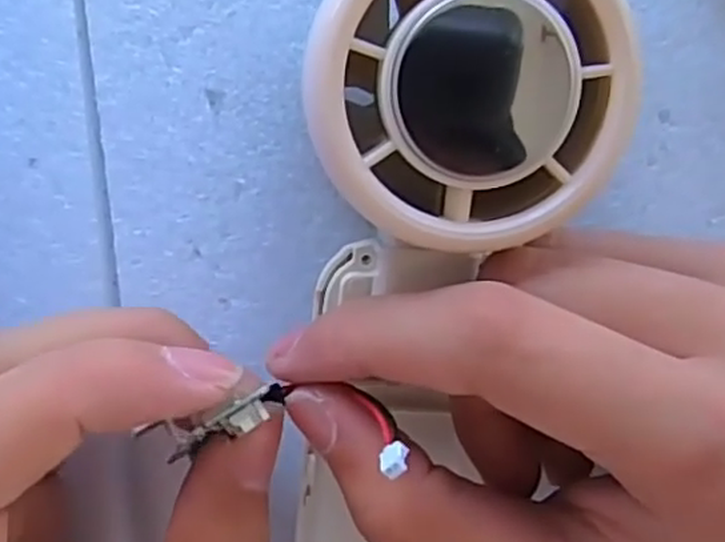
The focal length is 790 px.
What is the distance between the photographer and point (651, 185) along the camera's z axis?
0.615ft

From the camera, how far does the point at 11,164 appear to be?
17.4 cm

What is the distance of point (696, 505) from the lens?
120mm

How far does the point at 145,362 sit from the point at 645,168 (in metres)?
0.13

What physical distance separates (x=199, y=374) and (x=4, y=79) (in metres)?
0.09

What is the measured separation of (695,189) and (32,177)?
0.15m

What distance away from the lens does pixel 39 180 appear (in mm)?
174

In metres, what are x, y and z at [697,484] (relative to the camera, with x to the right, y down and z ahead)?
(0.050, 0.032, 0.118)

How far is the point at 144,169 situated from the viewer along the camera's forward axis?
6.92 inches

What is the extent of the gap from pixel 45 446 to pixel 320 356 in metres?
0.05

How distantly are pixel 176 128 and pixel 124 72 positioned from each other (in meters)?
0.02

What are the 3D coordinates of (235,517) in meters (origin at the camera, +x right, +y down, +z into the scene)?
(-0.023, 0.045, 0.143)

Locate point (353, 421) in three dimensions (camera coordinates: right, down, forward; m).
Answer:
(-0.002, 0.028, 0.146)

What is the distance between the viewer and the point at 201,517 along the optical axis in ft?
0.46

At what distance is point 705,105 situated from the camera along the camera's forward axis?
18.7 centimetres

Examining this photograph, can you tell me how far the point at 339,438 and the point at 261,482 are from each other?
1.7 cm

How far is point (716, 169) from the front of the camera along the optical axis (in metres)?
0.19

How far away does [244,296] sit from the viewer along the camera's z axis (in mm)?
179
